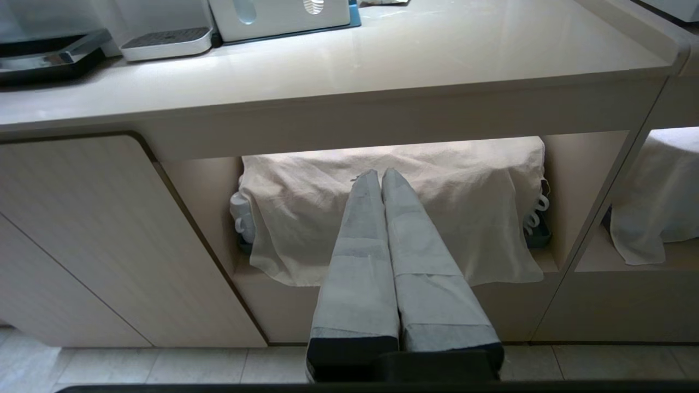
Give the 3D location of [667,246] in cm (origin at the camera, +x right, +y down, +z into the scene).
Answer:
(76.4, 10.8, 85.0)

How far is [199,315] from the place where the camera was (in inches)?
41.96

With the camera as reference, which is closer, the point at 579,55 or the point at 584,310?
the point at 579,55

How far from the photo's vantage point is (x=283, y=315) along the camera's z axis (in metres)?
1.050

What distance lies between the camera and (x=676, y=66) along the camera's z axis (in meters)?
0.484

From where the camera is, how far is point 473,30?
26.14 inches

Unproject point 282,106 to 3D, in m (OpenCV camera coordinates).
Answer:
(-0.105, -0.149, 0.561)

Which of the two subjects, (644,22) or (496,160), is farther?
(496,160)

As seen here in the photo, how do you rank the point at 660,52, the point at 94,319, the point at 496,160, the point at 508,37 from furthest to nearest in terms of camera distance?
the point at 94,319, the point at 496,160, the point at 508,37, the point at 660,52

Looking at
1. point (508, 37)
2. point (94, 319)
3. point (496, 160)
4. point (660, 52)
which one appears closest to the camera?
point (660, 52)

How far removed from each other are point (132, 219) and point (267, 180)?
0.311 m

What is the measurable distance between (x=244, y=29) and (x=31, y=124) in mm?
425

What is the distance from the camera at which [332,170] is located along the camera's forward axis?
0.898 metres

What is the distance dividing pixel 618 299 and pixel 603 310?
5.6cm

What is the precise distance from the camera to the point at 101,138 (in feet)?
2.027

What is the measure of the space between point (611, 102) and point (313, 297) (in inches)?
29.84

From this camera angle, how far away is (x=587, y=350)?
1.090m

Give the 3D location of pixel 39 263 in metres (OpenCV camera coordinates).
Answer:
(-0.820, 0.166, 0.940)

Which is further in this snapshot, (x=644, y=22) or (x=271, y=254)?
(x=271, y=254)

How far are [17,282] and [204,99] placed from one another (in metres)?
0.929

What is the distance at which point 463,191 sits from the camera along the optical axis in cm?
81.6

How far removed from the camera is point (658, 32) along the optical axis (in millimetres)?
506

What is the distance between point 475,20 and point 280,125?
44.7cm
